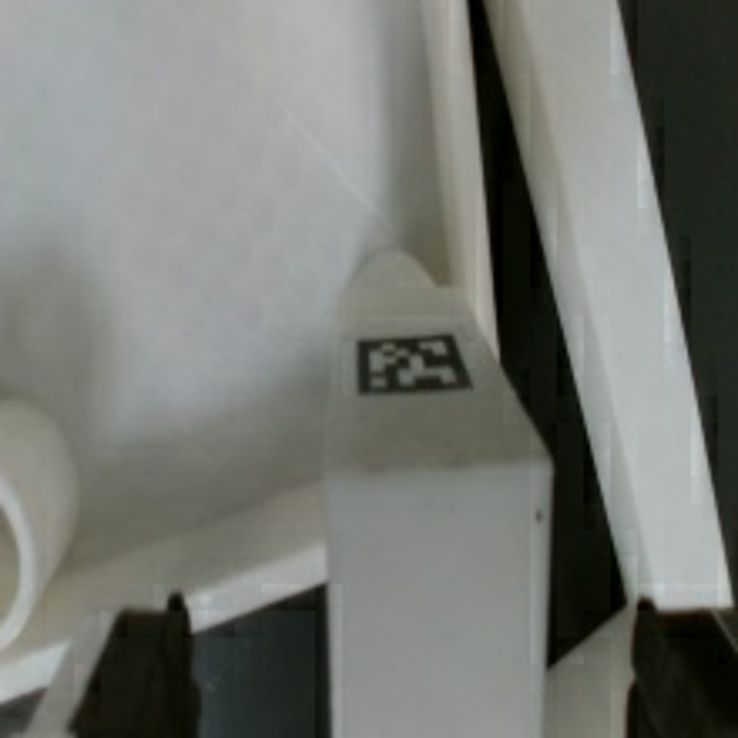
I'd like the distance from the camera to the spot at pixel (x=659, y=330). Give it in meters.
0.137
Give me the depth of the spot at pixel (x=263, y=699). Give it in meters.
0.184
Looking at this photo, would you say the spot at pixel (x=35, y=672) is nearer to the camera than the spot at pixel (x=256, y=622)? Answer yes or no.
Yes
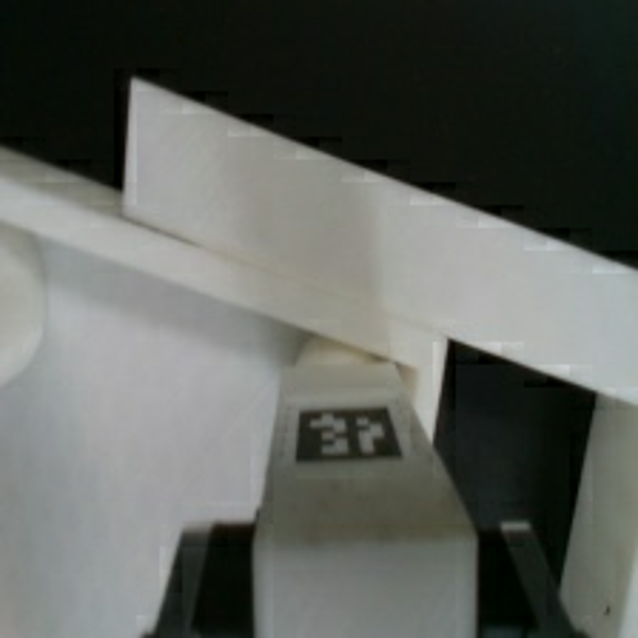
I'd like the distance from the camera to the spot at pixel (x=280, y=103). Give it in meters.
0.145
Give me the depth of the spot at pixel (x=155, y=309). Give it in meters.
0.149
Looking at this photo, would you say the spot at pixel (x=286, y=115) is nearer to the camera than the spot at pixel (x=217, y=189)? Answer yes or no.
No
